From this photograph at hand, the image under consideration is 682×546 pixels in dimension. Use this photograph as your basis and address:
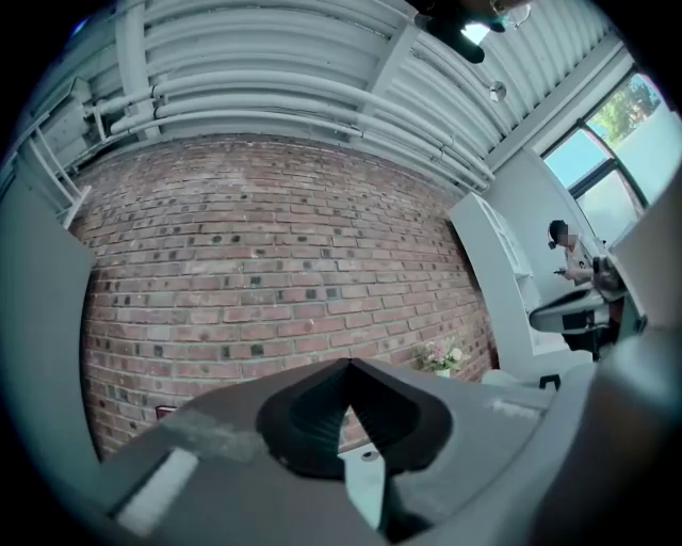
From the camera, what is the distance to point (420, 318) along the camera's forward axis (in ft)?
2.29

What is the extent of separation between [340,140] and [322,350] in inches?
58.51

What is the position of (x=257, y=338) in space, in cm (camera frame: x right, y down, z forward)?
(-27.7, 20.1, 45.9)

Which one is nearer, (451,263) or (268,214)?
(268,214)

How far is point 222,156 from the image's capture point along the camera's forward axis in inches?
26.60

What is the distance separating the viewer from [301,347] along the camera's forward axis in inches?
19.53

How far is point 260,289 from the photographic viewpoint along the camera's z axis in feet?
1.71

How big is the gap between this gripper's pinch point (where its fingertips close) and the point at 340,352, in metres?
0.47

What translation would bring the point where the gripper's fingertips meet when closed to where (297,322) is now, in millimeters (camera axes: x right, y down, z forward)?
(-165, 106, 413)

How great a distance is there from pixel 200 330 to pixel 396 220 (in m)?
1.05

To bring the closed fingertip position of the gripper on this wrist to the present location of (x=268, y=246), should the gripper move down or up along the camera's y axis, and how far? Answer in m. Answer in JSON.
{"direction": "up", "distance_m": 0.165}

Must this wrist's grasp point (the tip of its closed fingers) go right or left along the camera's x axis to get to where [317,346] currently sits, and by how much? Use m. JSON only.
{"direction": "left", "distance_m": 0.099}

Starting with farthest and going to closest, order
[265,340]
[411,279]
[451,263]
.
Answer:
[451,263] > [411,279] > [265,340]

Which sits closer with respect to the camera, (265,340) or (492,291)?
(265,340)

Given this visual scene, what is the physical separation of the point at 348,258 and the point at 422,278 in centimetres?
41.4

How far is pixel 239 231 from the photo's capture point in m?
0.56

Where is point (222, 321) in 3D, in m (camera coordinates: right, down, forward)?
(-0.393, 0.149, 0.437)

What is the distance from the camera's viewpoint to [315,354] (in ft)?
1.65

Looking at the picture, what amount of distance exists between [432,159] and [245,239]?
1693 millimetres

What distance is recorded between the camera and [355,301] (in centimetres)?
62.4

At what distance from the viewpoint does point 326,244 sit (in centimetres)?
67.5

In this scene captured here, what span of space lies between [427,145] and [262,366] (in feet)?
5.93

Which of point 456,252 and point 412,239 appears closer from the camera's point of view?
point 412,239

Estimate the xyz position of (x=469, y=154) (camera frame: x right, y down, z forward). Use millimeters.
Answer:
(1205, -1172, 1090)

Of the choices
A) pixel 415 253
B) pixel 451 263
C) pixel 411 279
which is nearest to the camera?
pixel 411 279

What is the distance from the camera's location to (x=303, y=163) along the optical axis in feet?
2.76

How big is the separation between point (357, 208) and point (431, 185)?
106.2 centimetres
